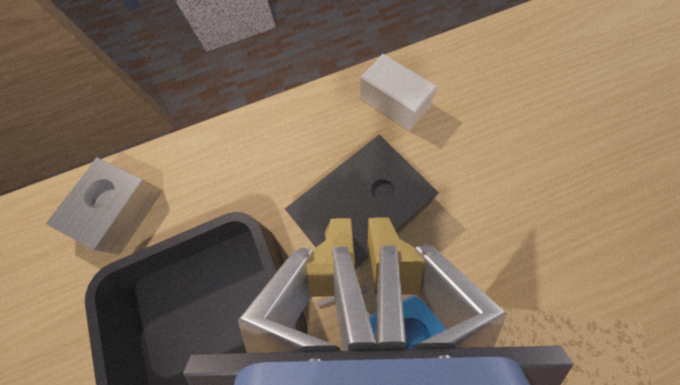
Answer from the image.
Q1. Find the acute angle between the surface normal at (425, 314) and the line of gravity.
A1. about 0°

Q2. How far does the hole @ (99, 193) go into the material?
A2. about 0.9 cm

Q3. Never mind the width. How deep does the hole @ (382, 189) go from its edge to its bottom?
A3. about 0.4 cm

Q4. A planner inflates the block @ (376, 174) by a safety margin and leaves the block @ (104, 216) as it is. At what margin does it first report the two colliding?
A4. about 12.8 cm

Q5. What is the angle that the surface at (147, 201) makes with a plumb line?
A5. about 0°

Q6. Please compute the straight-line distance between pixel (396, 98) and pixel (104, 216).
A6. about 26.4 cm

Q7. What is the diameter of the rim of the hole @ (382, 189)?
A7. about 1.8 cm

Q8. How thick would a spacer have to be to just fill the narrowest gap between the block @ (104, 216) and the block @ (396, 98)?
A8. about 21.0 cm

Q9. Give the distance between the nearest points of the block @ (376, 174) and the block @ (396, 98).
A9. about 3.5 cm

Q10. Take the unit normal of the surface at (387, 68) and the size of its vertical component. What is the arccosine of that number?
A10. about 0°

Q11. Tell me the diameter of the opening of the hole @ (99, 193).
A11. about 2.6 cm

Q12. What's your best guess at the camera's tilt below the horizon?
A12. about 71°

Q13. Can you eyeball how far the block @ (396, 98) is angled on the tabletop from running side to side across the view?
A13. about 40°

